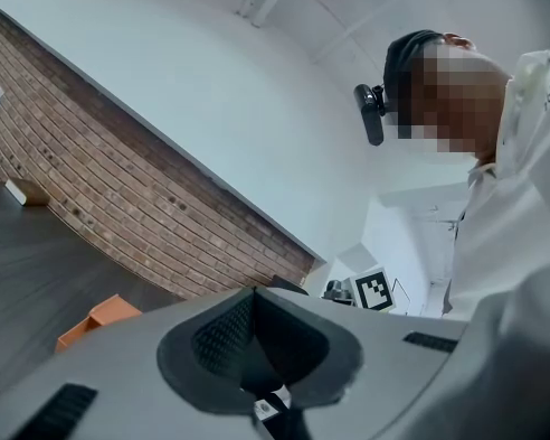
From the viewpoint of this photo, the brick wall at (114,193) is 61 cm away.
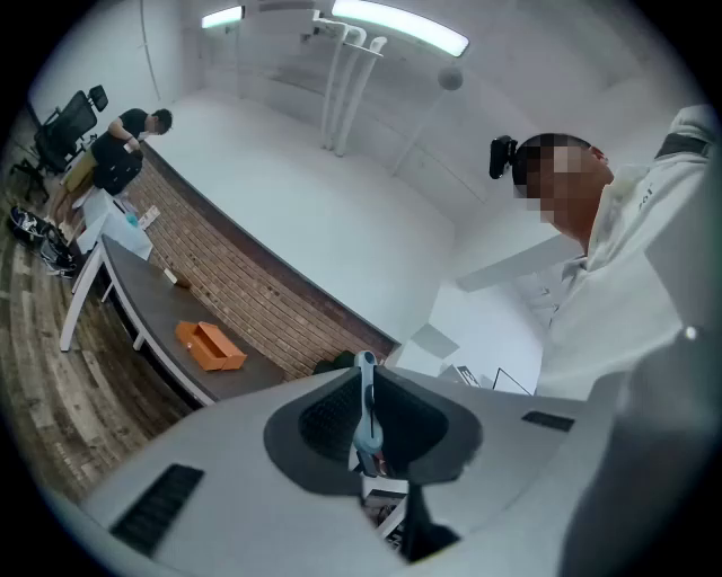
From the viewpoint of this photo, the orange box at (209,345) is 58 cm away.
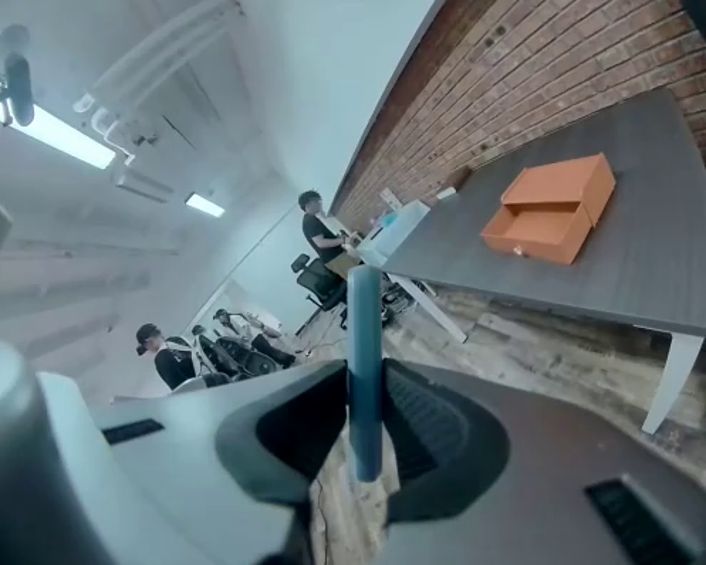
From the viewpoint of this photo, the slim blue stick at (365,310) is 10 cm away.
